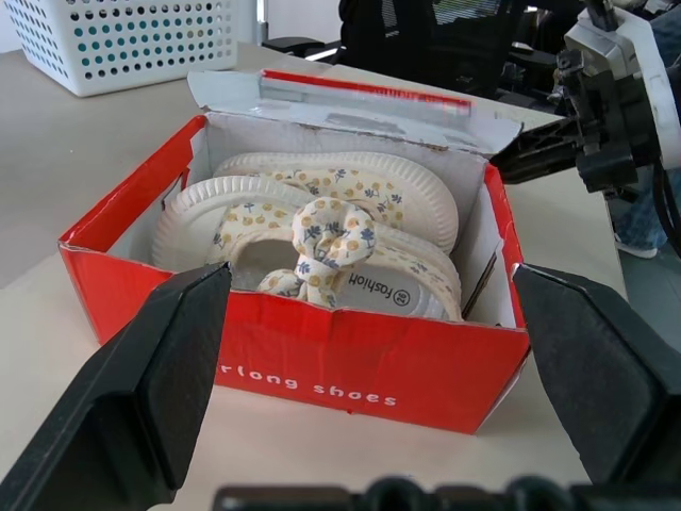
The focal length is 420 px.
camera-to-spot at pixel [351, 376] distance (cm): 17.8
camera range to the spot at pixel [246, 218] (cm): 20.9
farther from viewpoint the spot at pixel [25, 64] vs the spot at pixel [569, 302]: spot at pixel [25, 64]
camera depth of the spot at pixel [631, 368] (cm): 6.4
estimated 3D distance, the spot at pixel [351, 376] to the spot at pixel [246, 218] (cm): 9.2
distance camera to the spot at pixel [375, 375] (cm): 17.6
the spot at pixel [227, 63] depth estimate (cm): 52.0
